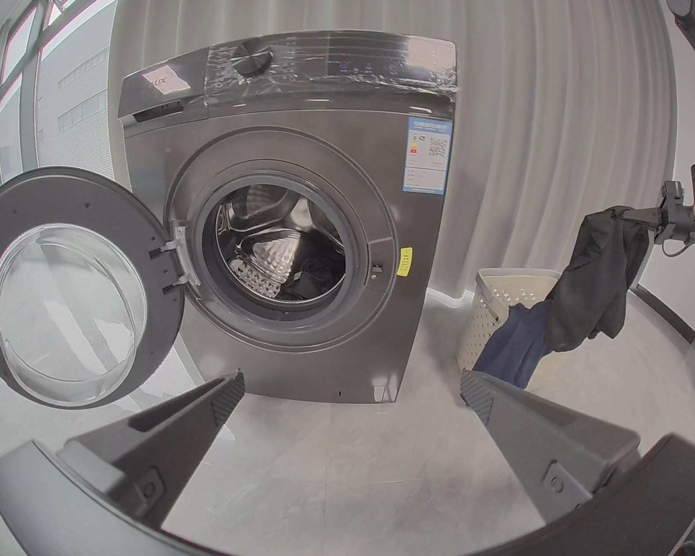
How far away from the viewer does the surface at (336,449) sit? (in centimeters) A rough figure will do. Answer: Its depth is about 54 centimeters.
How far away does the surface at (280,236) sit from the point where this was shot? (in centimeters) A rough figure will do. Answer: About 70 centimeters.
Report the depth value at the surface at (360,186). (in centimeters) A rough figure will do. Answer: Maybe 34 centimeters.
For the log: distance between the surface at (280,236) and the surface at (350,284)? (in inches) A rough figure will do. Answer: About 15 inches, straight-line.
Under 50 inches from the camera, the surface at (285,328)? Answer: yes
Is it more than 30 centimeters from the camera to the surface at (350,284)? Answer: yes
